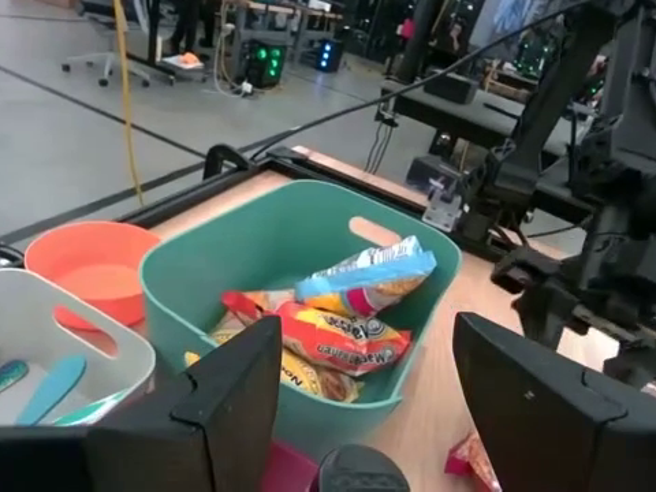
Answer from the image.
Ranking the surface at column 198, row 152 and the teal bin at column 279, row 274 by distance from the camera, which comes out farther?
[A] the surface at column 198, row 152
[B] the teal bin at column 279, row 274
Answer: [A]
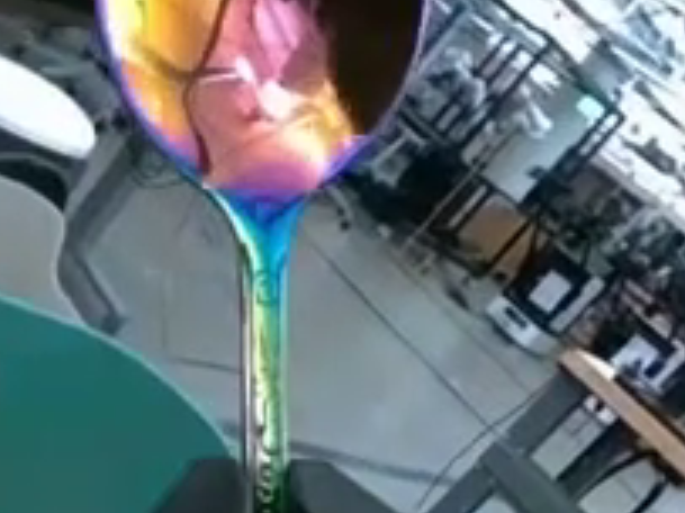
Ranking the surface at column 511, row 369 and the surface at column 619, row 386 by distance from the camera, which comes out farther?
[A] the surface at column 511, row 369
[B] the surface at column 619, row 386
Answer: [A]
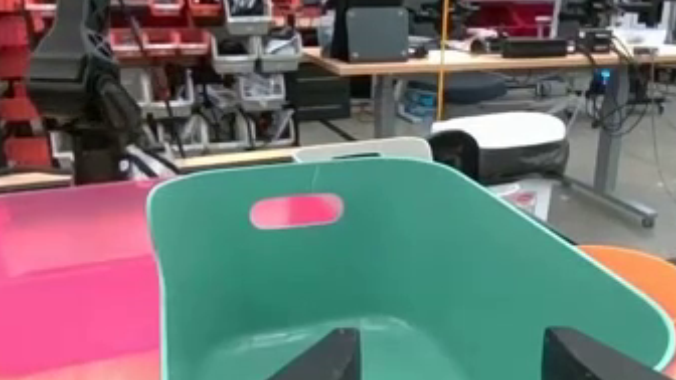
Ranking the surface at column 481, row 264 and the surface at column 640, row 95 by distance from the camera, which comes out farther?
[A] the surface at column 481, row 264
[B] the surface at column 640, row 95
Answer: [B]
